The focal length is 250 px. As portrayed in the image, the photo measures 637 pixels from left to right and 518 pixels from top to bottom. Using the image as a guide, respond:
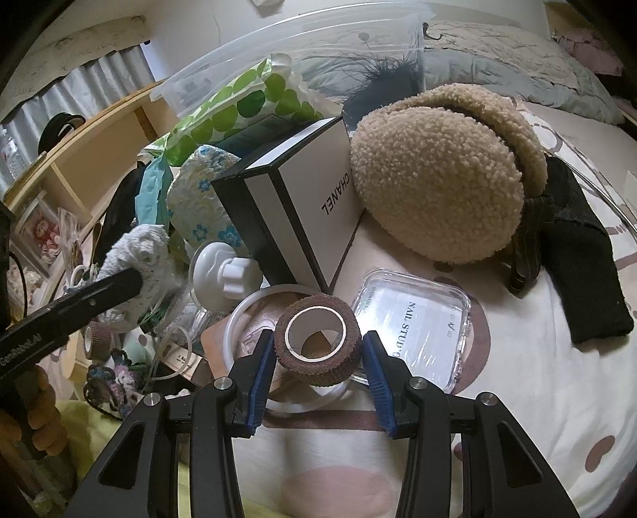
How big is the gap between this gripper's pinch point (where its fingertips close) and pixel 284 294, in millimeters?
47

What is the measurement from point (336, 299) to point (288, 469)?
10.0 centimetres

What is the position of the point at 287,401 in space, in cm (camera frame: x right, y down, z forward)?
(-1.9, 7.2, 12.6)

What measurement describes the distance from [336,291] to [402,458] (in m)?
0.12

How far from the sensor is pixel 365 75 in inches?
8.48

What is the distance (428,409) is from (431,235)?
0.11 meters

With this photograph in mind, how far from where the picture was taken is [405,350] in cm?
12.5

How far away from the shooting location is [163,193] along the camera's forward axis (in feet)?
0.57

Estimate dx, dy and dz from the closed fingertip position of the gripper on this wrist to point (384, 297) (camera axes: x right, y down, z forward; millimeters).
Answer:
(39, -22, 20)

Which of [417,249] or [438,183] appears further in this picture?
[417,249]

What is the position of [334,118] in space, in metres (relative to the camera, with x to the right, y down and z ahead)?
(0.011, -0.122, 0.166)

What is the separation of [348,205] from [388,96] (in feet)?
0.57

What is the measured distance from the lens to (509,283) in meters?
0.14

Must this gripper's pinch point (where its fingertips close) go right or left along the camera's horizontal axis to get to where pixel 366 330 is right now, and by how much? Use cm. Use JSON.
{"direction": "right", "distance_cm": 2.5}

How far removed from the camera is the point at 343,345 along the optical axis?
0.341 feet

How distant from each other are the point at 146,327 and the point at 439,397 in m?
0.22

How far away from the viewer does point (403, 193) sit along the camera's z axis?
136 mm

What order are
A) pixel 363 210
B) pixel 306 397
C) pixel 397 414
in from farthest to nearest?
pixel 363 210
pixel 306 397
pixel 397 414

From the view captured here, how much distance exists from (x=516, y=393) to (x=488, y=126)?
15.9 cm

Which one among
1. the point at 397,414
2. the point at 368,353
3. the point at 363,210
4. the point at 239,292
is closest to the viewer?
the point at 397,414

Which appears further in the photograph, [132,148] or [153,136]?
[153,136]

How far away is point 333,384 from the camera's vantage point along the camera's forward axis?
0.359 ft

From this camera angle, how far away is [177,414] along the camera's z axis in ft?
0.20

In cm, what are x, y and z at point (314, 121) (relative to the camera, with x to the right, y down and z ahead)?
(-0.5, -13.1, 18.2)

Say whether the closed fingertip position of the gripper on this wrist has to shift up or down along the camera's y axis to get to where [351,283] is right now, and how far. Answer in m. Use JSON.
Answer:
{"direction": "up", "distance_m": 0.030}

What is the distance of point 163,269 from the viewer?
14.2 centimetres

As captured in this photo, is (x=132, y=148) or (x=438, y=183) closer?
(x=438, y=183)
